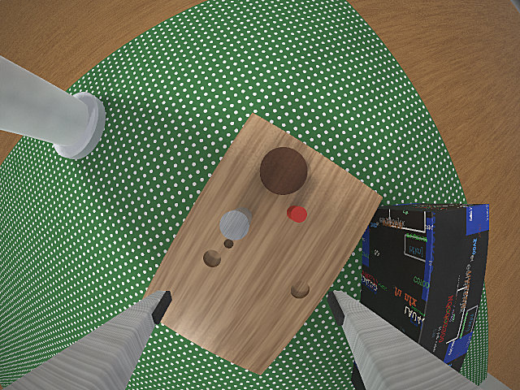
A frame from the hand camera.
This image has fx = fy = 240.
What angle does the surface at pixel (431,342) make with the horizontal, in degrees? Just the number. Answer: 0
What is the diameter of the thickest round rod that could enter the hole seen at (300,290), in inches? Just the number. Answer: 0.7
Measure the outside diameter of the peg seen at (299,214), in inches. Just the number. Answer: 0.5
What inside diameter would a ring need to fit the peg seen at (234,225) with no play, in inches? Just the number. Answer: 0.7
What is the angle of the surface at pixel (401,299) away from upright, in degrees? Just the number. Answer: 0
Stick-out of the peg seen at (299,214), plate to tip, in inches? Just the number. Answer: 1.0
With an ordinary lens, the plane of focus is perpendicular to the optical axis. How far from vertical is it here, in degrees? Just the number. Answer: 89
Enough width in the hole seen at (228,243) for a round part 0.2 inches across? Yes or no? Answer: Yes
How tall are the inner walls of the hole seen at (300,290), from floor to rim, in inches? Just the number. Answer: 0.2
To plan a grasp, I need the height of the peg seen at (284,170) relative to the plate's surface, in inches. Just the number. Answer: 0.4
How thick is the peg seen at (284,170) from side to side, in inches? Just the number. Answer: 1.5
